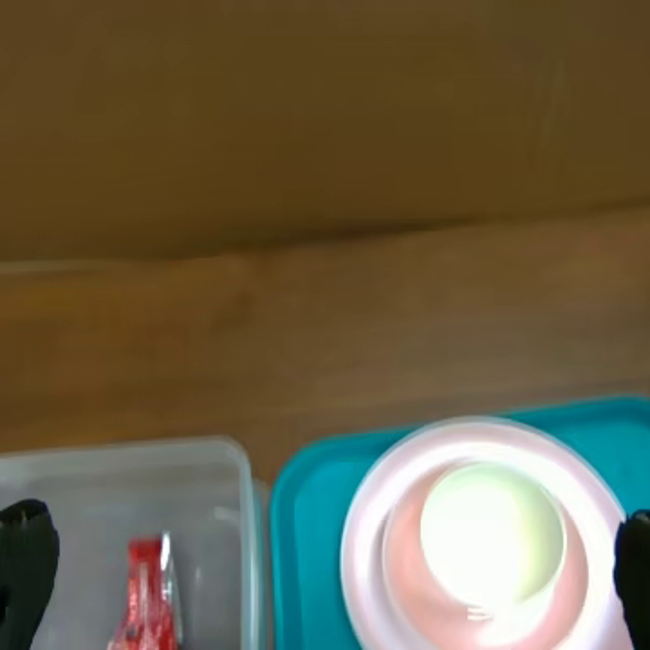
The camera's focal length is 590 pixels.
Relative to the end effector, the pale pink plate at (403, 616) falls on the right.
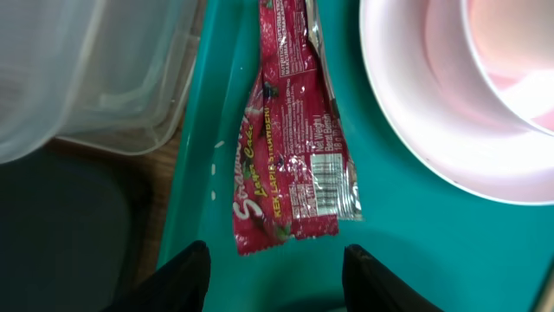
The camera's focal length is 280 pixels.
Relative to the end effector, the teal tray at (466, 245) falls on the right.
